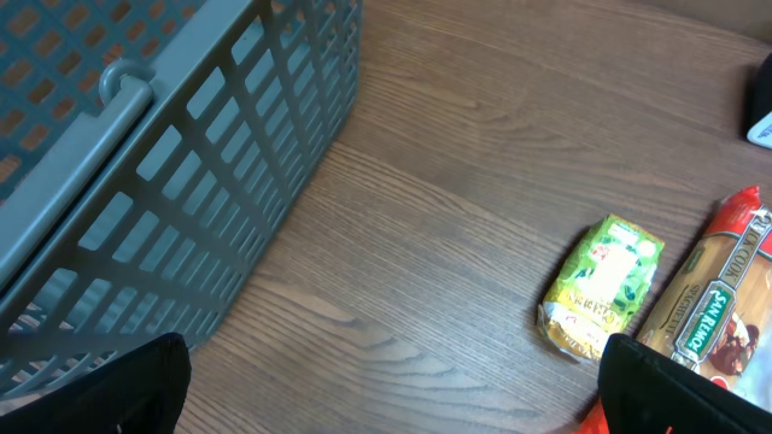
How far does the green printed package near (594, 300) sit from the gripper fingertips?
315 mm

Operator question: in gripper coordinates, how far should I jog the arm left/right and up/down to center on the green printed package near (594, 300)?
right by 184 mm / down by 147 mm

